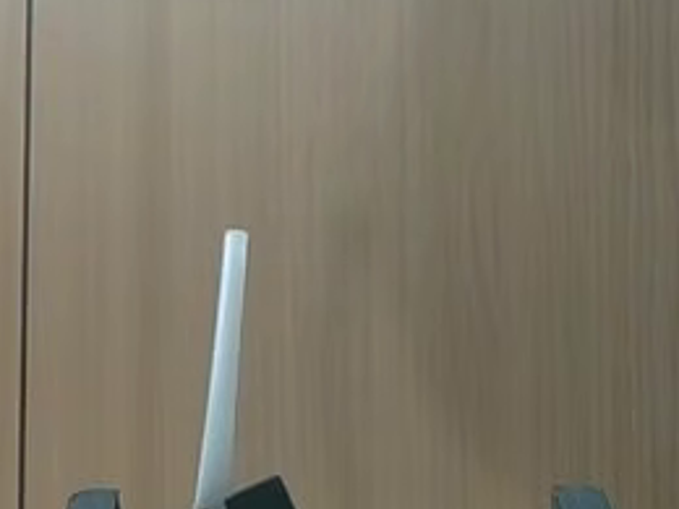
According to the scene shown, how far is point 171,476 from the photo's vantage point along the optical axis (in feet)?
1.87

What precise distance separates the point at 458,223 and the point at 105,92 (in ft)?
0.85

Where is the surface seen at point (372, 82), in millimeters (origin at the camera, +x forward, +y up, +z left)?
(503, 83, -15)

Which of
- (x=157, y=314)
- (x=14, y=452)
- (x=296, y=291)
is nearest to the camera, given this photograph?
(x=296, y=291)

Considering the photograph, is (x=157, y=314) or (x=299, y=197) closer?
(x=299, y=197)

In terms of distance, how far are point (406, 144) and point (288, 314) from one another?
0.11 meters

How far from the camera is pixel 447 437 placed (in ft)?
1.52

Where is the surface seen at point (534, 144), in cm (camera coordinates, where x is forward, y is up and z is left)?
(45.0, 4.7, -8.3)

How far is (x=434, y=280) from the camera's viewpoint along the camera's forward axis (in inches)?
18.71

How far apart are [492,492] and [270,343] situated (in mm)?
144

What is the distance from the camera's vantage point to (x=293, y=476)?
0.52 metres

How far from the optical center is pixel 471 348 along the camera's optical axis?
46.1 centimetres

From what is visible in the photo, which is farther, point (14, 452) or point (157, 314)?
point (14, 452)

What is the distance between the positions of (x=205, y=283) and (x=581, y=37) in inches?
9.34

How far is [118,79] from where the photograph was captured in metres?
0.61

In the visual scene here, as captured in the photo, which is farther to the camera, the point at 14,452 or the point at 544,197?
the point at 14,452

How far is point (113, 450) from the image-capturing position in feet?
1.97

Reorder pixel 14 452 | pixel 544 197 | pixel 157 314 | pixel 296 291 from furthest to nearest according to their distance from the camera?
pixel 14 452 > pixel 157 314 > pixel 296 291 > pixel 544 197

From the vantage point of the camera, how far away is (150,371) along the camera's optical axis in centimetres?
58.3

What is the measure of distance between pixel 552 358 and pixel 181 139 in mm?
253

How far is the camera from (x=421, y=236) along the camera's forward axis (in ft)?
1.58

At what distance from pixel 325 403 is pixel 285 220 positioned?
96mm

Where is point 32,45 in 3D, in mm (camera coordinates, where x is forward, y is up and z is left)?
(666, 137, 201)
